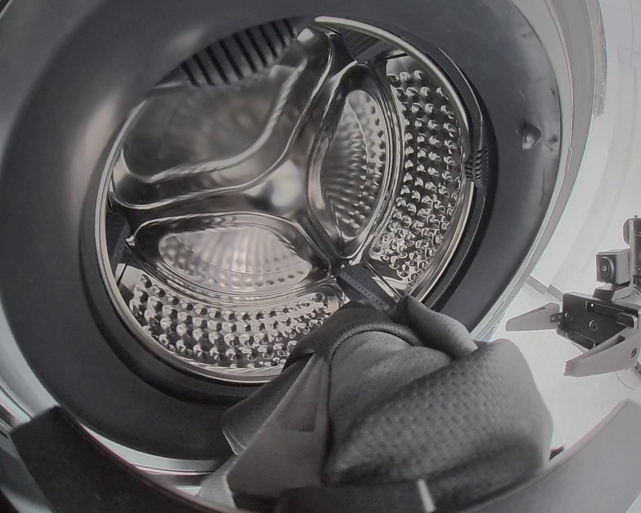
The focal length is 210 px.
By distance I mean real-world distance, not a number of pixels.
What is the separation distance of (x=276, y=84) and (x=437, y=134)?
0.845 feet

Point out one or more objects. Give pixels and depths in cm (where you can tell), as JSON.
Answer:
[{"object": "steel drum", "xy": [274, 216], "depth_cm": 32.6}, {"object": "dark garment", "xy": [418, 425]}]

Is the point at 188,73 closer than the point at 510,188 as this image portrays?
No

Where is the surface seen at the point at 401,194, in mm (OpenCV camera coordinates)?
(167, -128, 401)

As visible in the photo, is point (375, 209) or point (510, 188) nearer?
point (510, 188)

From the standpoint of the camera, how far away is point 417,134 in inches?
12.10

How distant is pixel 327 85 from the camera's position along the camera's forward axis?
0.252 m

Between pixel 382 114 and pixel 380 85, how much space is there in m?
0.055

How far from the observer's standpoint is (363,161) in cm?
36.6

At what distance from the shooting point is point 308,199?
0.329 meters

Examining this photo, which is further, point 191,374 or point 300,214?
point 300,214

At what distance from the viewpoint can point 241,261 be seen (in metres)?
0.366

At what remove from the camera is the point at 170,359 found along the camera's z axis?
0.128 m

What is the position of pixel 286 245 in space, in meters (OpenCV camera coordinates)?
(-0.063, -0.021, 0.379)

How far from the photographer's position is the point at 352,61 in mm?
245

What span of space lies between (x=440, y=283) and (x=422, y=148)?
0.247 metres

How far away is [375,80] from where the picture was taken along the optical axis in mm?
277

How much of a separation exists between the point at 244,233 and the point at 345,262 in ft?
0.752
